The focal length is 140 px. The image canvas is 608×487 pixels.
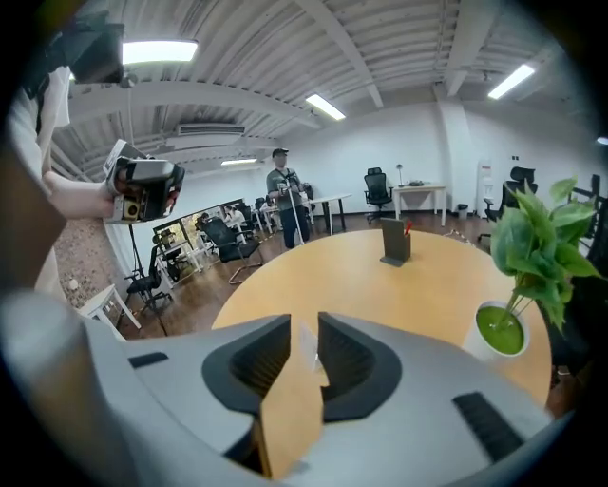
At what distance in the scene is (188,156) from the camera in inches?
131.85

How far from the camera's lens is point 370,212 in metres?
3.784

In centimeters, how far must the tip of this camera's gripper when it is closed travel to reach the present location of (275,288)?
42.9

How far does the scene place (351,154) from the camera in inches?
132.10

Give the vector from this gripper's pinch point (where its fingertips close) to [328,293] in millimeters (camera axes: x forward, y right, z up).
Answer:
(316, 87, -105)

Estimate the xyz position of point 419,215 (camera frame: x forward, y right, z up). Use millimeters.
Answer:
(2806, 2772, 632)

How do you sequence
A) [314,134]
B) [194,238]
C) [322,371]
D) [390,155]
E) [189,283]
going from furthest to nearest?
[194,238] > [314,134] > [390,155] > [189,283] > [322,371]

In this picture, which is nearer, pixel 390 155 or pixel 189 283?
pixel 189 283

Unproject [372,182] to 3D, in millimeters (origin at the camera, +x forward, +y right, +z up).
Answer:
(3050, 1674, 1422)

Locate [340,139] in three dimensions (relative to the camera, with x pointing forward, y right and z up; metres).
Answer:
(3.317, 1.036, 2.777)

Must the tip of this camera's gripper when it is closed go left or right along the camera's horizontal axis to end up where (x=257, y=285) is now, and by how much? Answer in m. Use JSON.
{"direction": "left", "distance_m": 0.172}

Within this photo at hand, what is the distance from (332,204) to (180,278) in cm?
469.8

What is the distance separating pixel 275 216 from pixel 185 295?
3.262 metres

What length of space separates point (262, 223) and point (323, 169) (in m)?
3.000

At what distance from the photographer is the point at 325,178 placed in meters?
4.101

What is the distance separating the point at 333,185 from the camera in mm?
4059

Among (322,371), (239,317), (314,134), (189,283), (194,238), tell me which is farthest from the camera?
(194,238)

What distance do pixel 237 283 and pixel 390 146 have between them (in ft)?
14.298

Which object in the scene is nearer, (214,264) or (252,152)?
(214,264)

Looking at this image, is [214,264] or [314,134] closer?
[214,264]

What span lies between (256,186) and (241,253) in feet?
16.353

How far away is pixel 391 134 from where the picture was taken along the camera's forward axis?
8.466ft

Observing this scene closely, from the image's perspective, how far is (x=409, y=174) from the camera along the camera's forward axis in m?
2.772

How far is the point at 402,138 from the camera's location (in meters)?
2.492

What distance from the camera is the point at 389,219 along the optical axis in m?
0.422

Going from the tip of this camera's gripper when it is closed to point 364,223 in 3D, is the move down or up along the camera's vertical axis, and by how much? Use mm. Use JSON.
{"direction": "up", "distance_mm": 520}

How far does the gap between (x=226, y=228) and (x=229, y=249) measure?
0.417m
